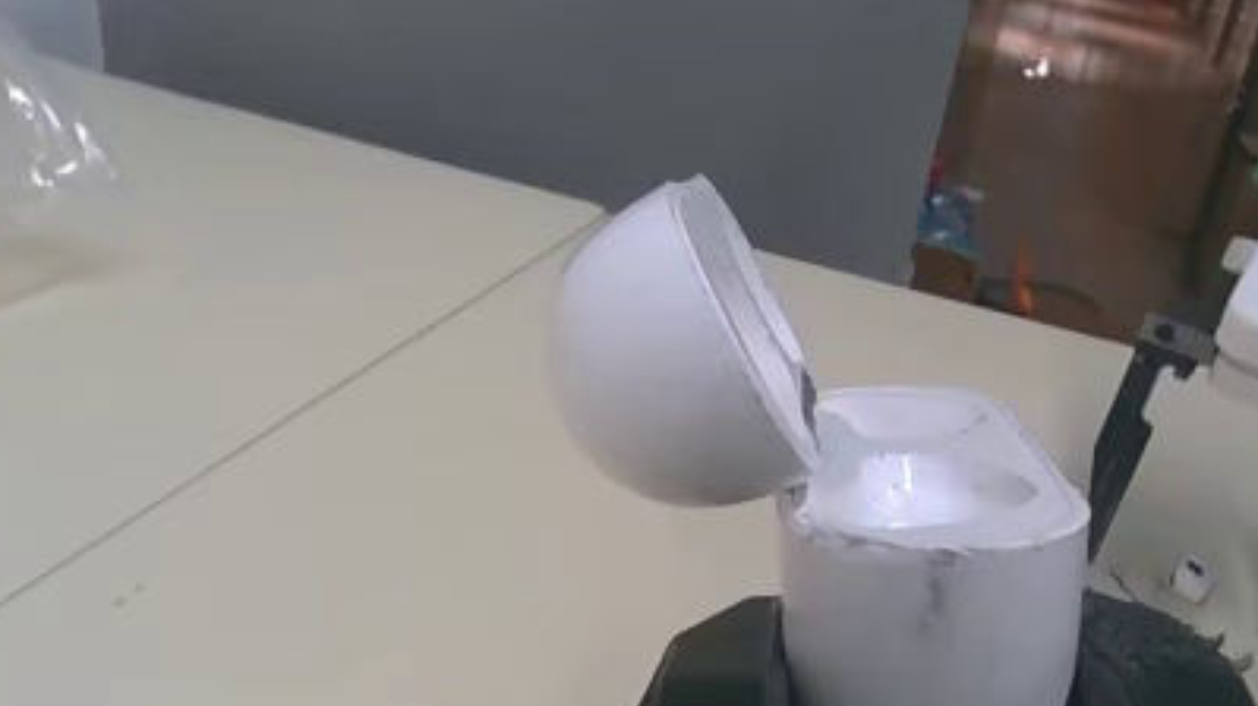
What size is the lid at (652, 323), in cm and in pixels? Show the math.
True size ≈ 2.0 cm
Opposite edges: (603, 224), (740, 498)
Size in pixels = sqrt((740 - 603)^2 + (498 - 224)^2) = 306 px
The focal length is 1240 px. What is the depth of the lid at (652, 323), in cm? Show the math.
Depth = focal length * true size / size in pixels = 1240 * 2.0 / 306 = 8.1 cm
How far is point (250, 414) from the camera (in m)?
0.40
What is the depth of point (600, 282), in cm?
7.7
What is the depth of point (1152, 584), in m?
0.42
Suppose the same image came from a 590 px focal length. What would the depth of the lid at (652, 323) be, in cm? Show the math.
Depth = focal length * true size / size in pixels = 590 * 2.0 / 306 = 3.9 cm
